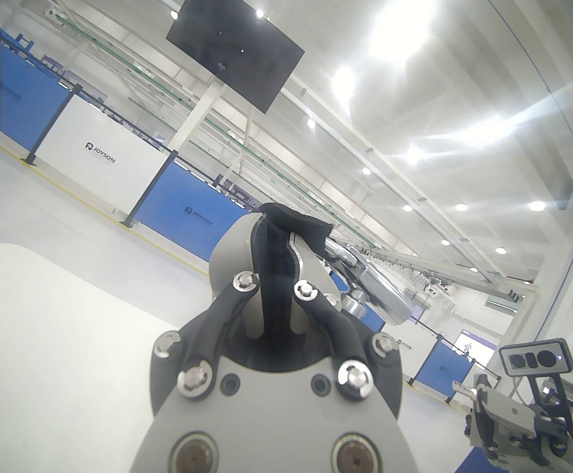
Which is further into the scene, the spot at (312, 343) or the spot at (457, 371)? spot at (457, 371)
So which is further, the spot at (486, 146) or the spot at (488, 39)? spot at (486, 146)
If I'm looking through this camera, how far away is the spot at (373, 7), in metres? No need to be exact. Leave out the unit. 2.8
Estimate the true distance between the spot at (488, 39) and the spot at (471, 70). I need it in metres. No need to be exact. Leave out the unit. 0.5
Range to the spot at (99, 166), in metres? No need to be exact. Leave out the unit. 2.7
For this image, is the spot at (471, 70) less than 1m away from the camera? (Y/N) N
